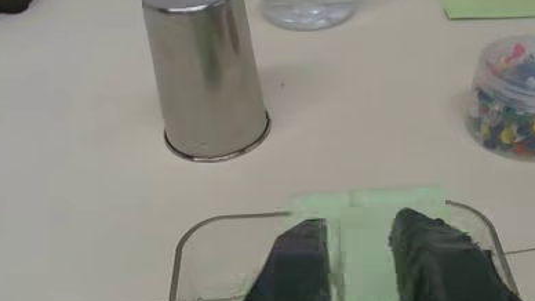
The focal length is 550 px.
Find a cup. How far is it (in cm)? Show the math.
Pixel: (203, 60)
Endpoints: (154, 72), (254, 54)
Size in pixels = √((254 - 154)² + (72 - 54)²) = 102 px
Real size ≈ 5.3 cm
Distance = focal length × real size / size in pixels = 550 × 5.3 / 102 = 28.6 cm
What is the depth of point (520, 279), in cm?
23.1
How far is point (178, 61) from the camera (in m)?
0.27
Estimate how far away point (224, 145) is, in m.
0.30
